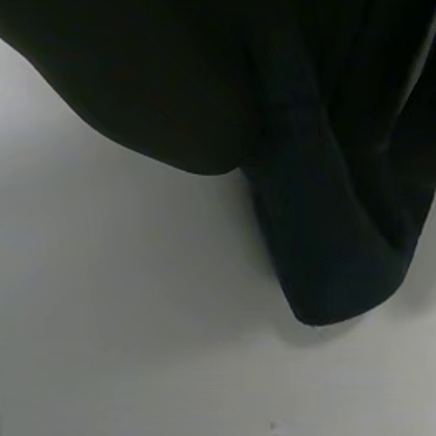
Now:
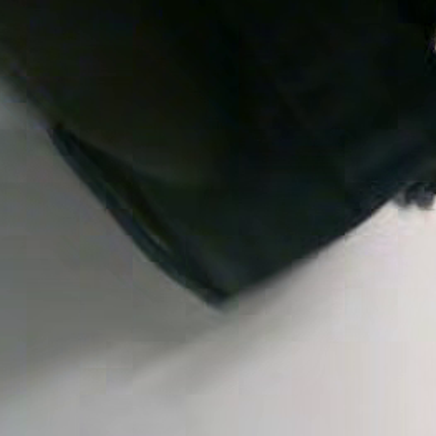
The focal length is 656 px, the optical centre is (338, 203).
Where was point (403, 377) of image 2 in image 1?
out of view
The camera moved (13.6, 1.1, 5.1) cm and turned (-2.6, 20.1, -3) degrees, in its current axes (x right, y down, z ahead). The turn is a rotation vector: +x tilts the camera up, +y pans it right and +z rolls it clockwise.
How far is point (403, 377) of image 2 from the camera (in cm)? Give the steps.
Match in image 1: out of view, so can't triangulate
Depth ≈ 28.3 cm
